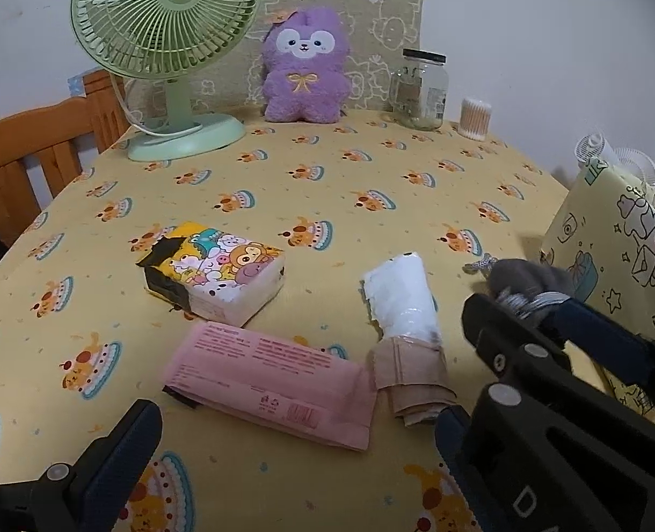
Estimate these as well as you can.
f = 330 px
Estimate the true distance between the purple plush seen at (x=304, y=73) and the white-and-beige rolled cloth seen at (x=406, y=320).
[A] 0.088 m [B] 0.260 m [C] 0.447 m [D] 0.151 m
[C] 0.447 m
Can you estimate how far the cartoon-printed tissue pack seen at (x=215, y=271) is from the spot at pixel (x=72, y=245)?
[A] 0.080 m [B] 0.171 m
[B] 0.171 m
Please tell me whether the purple plush seen at (x=304, y=73) or the white-and-beige rolled cloth seen at (x=406, y=320) is farther from the camera.
[A] the purple plush [B] the white-and-beige rolled cloth
[A] the purple plush
How much distance separates the camera from the pink flat packet seen at (x=271, y=381)?
[A] 0.130 m [B] 0.268 m
[A] 0.130 m
